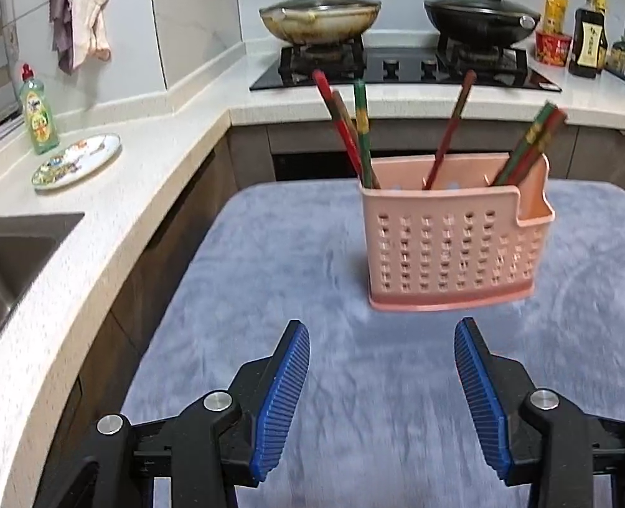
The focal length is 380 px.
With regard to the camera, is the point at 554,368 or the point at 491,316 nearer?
the point at 554,368

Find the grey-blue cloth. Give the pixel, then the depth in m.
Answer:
[267, 259], 0.484 m

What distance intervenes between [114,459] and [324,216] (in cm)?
48.7

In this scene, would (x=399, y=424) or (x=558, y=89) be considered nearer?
(x=399, y=424)

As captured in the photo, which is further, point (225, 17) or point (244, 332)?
point (225, 17)

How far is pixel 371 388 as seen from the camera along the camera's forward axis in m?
0.327

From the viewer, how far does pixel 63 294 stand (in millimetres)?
369

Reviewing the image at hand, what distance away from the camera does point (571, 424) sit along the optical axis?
6.0 cm

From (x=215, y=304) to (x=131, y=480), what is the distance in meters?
0.376

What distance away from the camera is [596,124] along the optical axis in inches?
25.63

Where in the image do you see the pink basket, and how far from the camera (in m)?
(451, 246), 0.329 m

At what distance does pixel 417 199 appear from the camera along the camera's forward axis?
0.303m

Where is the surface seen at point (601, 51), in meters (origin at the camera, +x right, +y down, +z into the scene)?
(0.884, -0.636, 0.821)

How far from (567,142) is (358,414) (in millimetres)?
780

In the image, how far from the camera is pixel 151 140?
672 mm

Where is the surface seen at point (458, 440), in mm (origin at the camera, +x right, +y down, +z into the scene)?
(114, 157, 273)

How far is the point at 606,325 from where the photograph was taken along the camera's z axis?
1.030ft

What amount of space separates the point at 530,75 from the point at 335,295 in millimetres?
835

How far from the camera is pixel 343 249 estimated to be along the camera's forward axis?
0.477m
